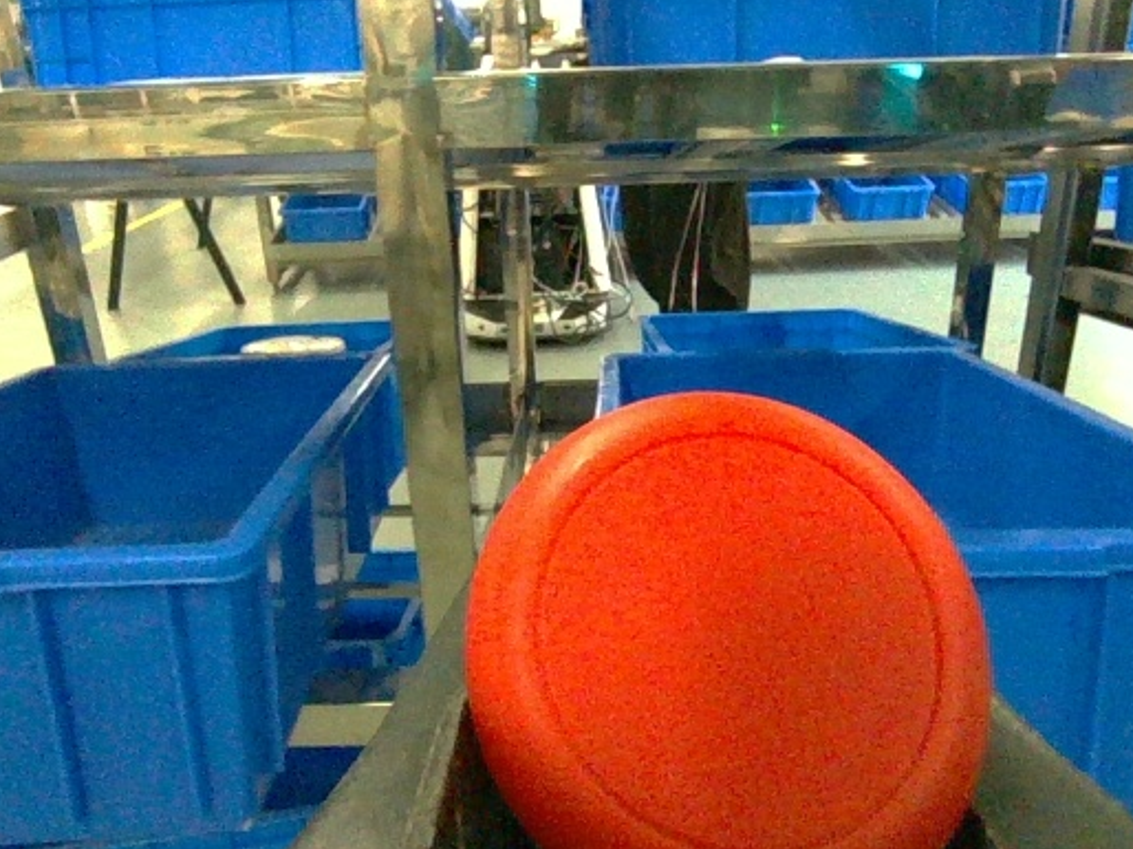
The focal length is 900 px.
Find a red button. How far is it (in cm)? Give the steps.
Location: (728, 664)
Endpoints: (468, 629), (984, 629)
Apparent span = 984 - 468 = 516 px
True span: about 3.9 cm
Distance = focal length * true span / apparent span = 900 * 3.9 / 516 = 6.8 cm
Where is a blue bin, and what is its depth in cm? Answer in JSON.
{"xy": [1116, 554], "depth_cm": 42.0}
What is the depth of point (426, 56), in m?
0.489
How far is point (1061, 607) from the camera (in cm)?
43.4
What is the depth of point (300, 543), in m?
0.558
